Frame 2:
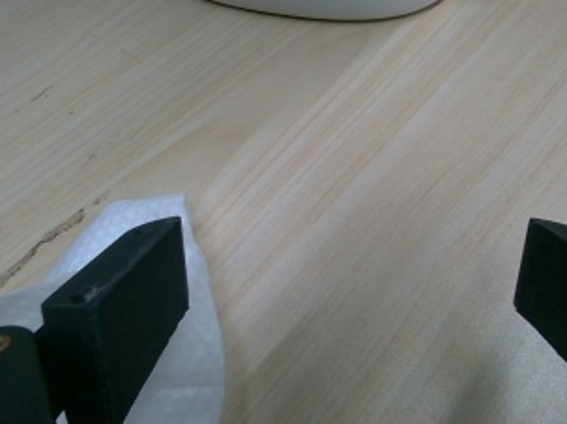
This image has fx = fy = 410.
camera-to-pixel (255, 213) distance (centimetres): 15.1
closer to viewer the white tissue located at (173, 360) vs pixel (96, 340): pixel (96, 340)
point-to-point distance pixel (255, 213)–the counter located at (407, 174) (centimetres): 5.8
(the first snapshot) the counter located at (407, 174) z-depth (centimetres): 14.7
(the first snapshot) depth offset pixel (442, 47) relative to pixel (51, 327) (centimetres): 11.2
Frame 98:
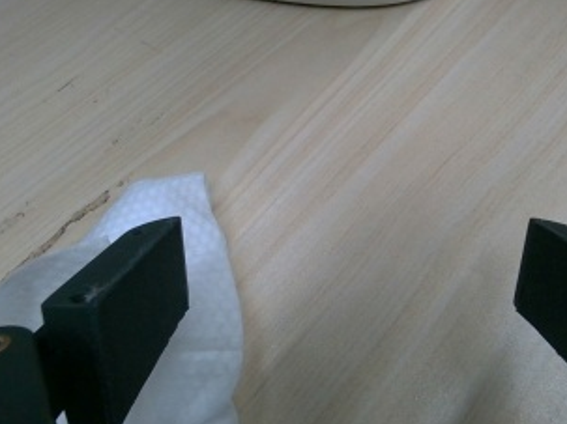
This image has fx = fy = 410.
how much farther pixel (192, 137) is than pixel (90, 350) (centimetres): 11.4
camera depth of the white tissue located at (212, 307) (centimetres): 12.4
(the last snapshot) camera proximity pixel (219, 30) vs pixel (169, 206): pixel (169, 206)
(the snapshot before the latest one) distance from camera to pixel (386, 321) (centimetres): 12.3
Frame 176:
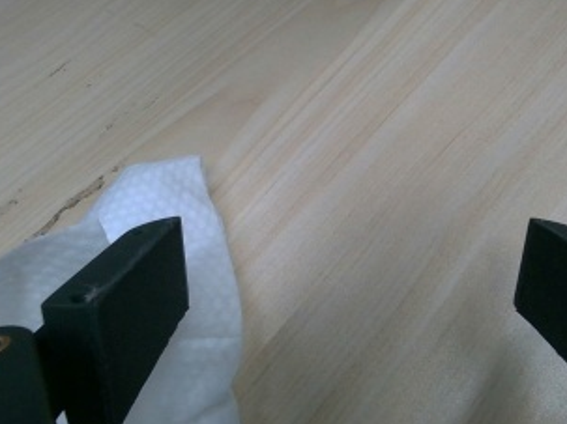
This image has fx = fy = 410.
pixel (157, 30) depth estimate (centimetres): 21.0
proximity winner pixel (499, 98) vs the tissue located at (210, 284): tissue located at (210, 284)
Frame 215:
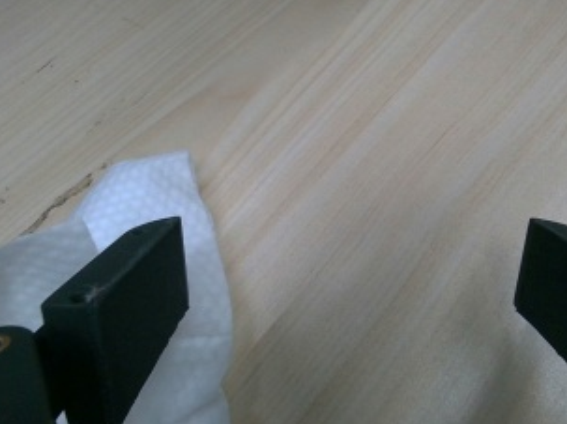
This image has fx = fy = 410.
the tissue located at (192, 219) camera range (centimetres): 13.0
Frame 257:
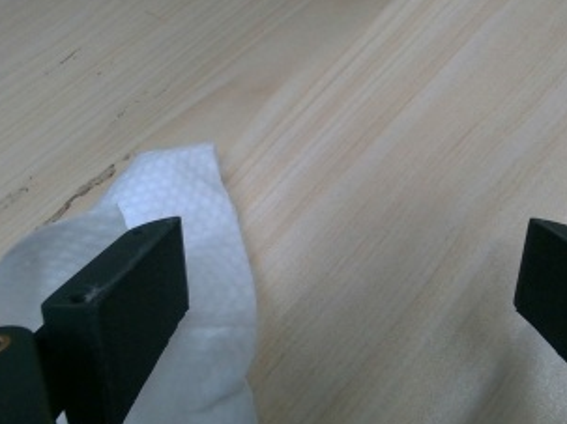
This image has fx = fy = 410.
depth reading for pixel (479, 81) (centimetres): 14.7
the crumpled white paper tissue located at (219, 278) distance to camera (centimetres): 11.5
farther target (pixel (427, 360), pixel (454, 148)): pixel (454, 148)
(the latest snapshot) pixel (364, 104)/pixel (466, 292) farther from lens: pixel (364, 104)
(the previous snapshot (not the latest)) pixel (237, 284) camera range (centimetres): 13.1
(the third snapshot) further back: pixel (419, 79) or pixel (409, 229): pixel (419, 79)
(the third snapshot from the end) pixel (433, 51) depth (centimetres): 16.3
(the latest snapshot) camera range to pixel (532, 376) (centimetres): 10.0
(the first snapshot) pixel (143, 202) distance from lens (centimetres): 13.0
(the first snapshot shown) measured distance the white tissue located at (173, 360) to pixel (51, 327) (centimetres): 5.3
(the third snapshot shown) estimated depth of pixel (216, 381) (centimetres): 11.1
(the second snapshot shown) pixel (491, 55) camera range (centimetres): 16.8
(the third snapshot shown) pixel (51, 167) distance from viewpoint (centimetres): 17.9
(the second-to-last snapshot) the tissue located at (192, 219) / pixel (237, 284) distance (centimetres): 2.5
